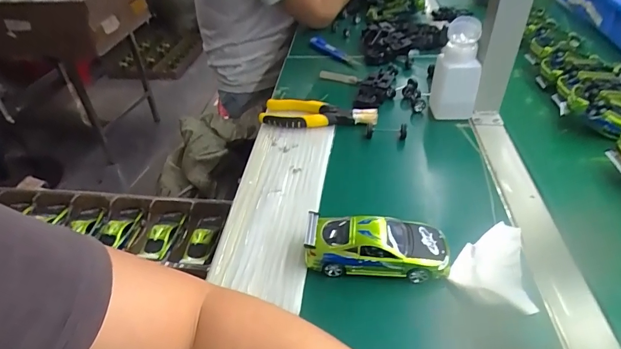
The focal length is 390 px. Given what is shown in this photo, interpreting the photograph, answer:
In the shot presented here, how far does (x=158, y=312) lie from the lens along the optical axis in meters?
0.238

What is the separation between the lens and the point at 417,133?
0.542m

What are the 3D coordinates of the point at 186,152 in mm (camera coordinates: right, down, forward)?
(-272, -48, 868)

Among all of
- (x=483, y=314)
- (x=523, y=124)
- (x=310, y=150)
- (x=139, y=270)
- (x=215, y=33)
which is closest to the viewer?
(x=139, y=270)

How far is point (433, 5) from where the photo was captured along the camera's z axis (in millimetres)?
942

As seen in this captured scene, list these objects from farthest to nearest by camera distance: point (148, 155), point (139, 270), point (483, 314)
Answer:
point (148, 155) > point (483, 314) > point (139, 270)

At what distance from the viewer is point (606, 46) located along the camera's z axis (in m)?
0.835

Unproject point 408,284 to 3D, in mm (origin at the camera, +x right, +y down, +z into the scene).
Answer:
(89, 100, 359)

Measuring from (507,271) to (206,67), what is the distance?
244.6cm

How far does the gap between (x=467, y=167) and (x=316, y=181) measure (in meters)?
0.217

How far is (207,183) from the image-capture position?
823mm

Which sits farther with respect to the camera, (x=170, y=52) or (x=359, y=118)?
(x=170, y=52)

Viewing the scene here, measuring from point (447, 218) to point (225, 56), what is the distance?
736 mm

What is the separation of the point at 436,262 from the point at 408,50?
48.9 centimetres

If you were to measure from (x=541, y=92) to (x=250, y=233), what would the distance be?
1.745 feet

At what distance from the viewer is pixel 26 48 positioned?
1.513m

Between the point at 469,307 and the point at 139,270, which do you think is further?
the point at 469,307

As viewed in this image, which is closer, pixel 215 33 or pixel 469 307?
pixel 469 307

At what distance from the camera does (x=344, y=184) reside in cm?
60.1

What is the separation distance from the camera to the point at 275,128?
0.573 meters

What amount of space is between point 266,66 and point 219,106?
22.1 cm

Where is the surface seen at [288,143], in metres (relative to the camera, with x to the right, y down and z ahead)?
(-0.030, -0.043, 0.533)

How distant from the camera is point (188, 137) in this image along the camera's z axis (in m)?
0.875
